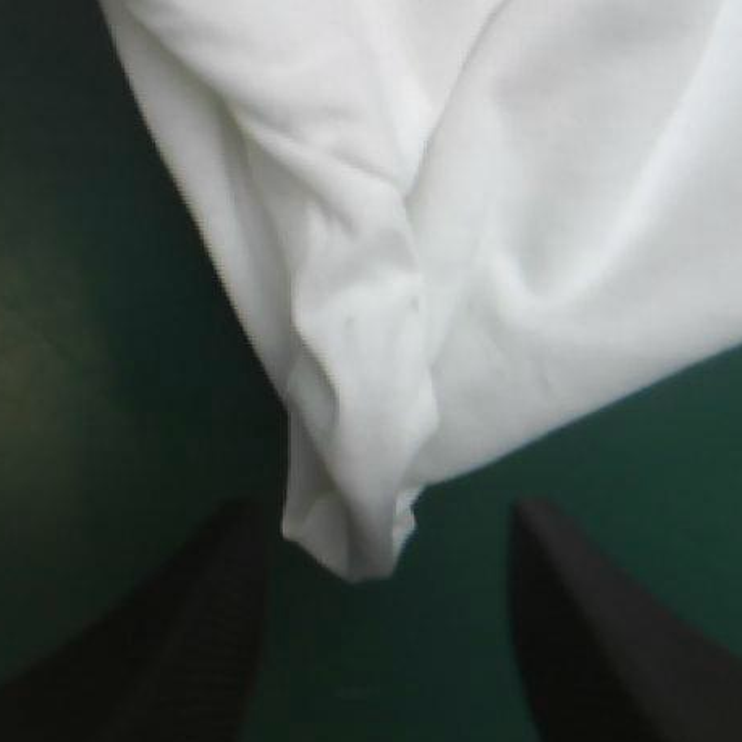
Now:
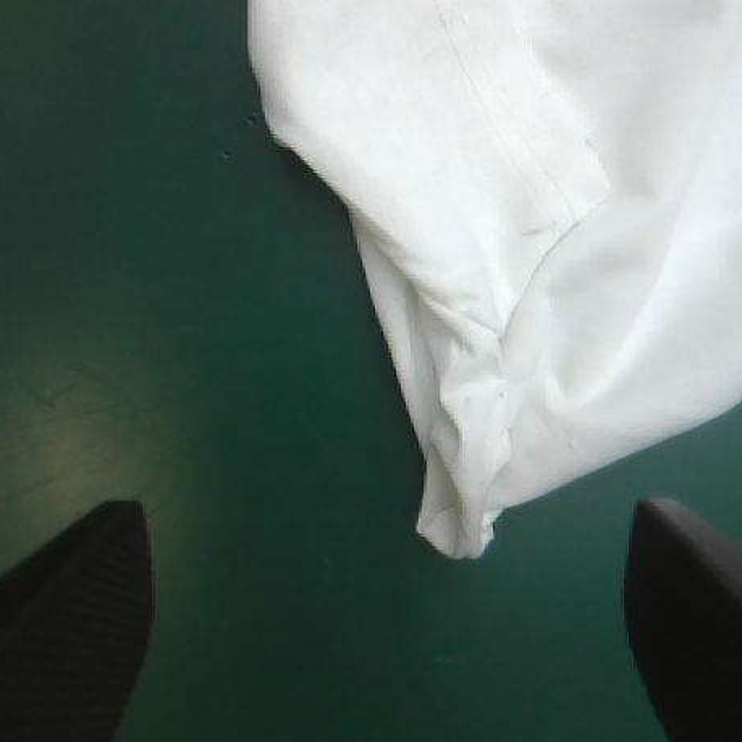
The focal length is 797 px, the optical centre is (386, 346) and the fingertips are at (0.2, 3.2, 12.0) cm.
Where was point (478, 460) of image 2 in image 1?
[376, 438]
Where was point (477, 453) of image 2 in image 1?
[373, 426]
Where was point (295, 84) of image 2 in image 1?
out of view
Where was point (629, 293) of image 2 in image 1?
[646, 93]
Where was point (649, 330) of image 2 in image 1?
[682, 161]
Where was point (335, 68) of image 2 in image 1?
out of view
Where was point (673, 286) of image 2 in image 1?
[723, 73]
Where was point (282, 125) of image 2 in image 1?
out of view
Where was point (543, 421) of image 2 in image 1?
[494, 339]
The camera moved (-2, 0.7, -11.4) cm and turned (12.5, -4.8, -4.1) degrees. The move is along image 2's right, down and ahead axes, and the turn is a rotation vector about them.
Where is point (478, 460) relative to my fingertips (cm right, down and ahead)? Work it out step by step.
Match in image 1: (376, 438)
Lens distortion: small
Corrected for the turn = (376, 438) rotated by (-12.5, 4.8, 4.1) degrees = (431, 624)
Disparity in y = 624 − 460 = 164 px
Pixels from centre = 624 − 346 = 278 px
Depth = (focal length × move down − pixels from centre × move ahead) ÷ disparity = (797 × 0.7 − 278 × (-11.4)) ÷ 164 = (557.9 − (-3169.2)) ÷ 164 = 3727.1 ÷ 164 = 22.7 cm
Right of the camera = (x − centre x) × depth ÷ focal length = (478 − 386) × 22.7 ÷ 797 = 2.6 cm
Down from the camera = (y − centre y) × depth ÷ focal length = (460 − 346) × 22.7 ÷ 797 = 3.2 cm
From the fingertips = (right, down, depth) − fingertips = (2.6, 3.2, 22.7) − (0.2, 3.2, 12.0) = (2.4, 0.0, 10.7) cm
Between the fingers? no
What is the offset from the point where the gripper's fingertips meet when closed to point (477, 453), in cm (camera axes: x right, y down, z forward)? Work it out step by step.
Match in image 1: (373, 426)
Lens distortion: small
Corrected for the turn = (373, 426) rotated by (-12.5, 4.8, 4.1) degrees = (429, 610)
Disparity in y = 610 − 453 = 157 px
Pixels from centre = 610 − 346 = 264 px
Depth = (focal length × move down − pixels from centre × move ahead) ÷ disparity = (797 × 0.7 − 264 × (-11.4)) ÷ 157 = (557.9 − (-3009.6)) ÷ 157 = 3567.5 ÷ 157 = 22.7 cm
Right of the camera = (x − centre x) × depth ÷ focal length = (477 − 386) × 22.7 ÷ 797 = 2.6 cm
Down from the camera = (y − centre y) × depth ÷ focal length = (453 − 346) × 22.7 ÷ 797 = 3.0 cm
From the fingertips = (right, down, depth) − fingertips = (2.6, 3.0, 22.7) − (0.2, 3.2, 12.0) = (2.4, -0.2, 10.7) cm
Between the fingers? no
